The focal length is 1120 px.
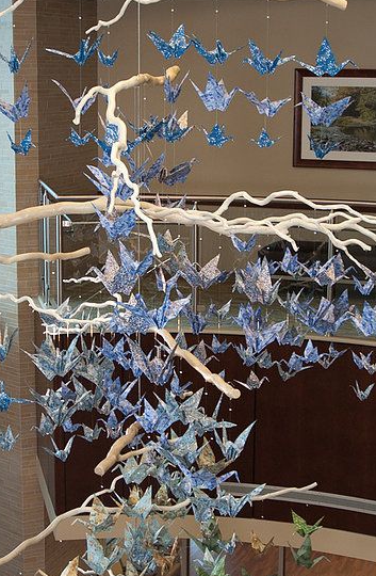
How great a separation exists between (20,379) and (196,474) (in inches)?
243

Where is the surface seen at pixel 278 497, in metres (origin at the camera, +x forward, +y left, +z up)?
(8.58, -0.69, -1.61)

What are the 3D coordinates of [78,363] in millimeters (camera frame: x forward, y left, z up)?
(3618, 357, -244)

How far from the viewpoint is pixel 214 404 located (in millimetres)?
8516

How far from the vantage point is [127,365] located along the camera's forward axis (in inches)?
140

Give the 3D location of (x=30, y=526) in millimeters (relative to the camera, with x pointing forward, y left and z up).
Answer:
(9345, 1330, -2010)

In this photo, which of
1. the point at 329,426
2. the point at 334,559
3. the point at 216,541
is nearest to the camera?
the point at 216,541

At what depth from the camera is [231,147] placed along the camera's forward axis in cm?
1146

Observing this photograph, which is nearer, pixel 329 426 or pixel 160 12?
pixel 329 426

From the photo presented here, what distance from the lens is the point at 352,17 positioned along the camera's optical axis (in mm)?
10892

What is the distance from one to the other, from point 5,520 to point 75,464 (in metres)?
0.95

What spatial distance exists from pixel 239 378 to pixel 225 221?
5297mm

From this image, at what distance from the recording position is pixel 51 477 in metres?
9.21

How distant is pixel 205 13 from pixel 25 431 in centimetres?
472

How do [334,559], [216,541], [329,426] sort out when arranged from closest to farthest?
[216,541], [329,426], [334,559]

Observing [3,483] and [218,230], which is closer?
[218,230]

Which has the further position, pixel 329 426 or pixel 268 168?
pixel 268 168

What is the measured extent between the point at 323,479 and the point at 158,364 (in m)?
5.51

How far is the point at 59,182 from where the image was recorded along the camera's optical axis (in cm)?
1014

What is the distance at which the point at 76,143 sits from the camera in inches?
142

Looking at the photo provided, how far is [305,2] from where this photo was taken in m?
11.1

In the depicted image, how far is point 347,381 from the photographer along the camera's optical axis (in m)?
8.33

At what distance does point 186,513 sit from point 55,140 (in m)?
7.07
